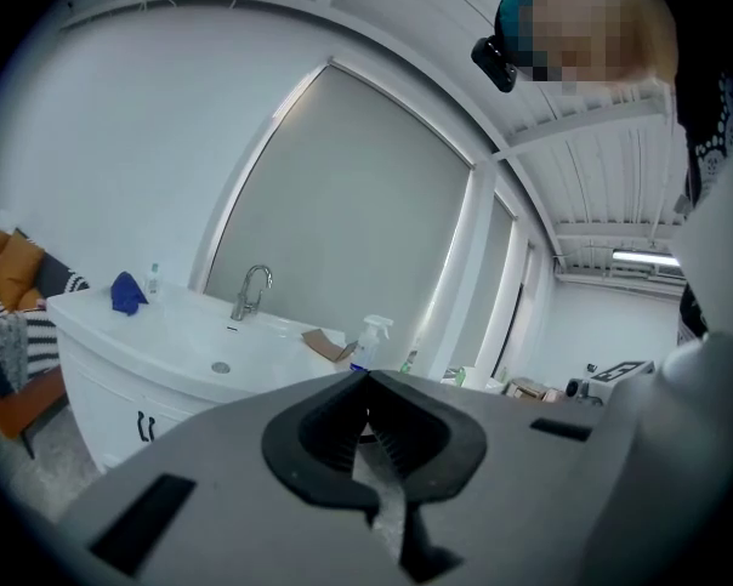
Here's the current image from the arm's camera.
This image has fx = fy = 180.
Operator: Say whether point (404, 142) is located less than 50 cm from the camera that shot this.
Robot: No
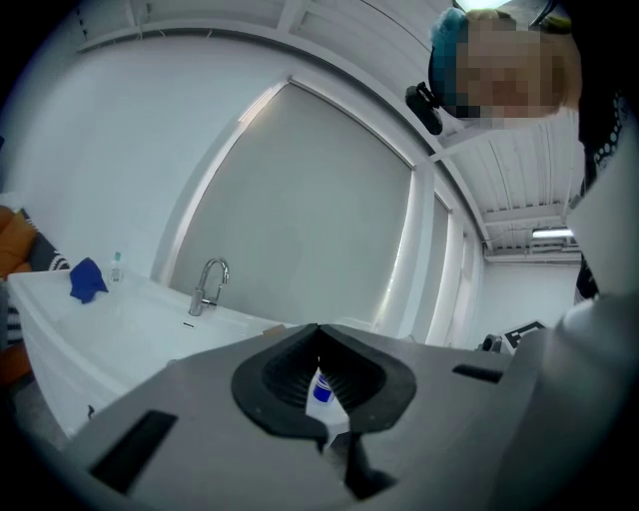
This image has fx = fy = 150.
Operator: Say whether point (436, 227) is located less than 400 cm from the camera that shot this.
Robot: Yes
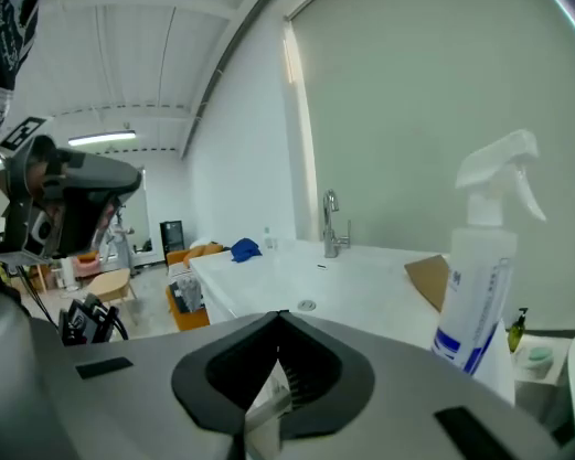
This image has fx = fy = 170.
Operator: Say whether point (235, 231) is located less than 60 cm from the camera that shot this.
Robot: No
